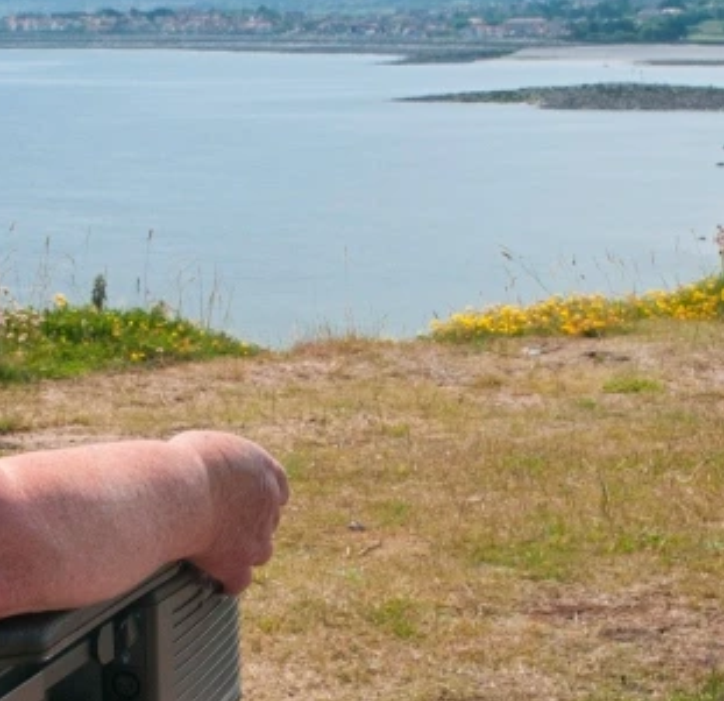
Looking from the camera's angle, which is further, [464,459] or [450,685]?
[464,459]

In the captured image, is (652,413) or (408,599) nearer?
(408,599)

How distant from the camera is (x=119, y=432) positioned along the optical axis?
9.53 meters

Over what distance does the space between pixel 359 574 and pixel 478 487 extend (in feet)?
4.43

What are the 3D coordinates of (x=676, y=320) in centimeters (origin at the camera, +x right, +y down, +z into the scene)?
(200, -19, 1283)

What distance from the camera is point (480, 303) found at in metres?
17.6

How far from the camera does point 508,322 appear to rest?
41.8 feet

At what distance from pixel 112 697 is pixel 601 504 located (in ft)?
17.6

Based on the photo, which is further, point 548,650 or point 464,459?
point 464,459

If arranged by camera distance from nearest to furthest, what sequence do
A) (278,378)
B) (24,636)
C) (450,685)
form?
(24,636)
(450,685)
(278,378)

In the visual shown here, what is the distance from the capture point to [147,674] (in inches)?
88.1

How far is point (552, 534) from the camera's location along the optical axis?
23.1ft

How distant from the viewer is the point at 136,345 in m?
11.7

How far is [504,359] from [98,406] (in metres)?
2.47

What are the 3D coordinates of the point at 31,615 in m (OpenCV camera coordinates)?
(-0.33, 0.26, 2.02)

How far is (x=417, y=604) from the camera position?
6.27 meters

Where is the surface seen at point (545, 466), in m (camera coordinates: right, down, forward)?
(0.75, 0.47, 8.24)

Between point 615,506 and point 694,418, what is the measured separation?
1.93m

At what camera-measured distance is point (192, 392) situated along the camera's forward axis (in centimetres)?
1055

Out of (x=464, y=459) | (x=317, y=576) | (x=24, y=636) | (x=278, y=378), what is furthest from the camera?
(x=278, y=378)

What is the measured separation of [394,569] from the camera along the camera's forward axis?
6724 millimetres

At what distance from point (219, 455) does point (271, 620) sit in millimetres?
3907

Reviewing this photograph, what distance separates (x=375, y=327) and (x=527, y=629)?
344 inches
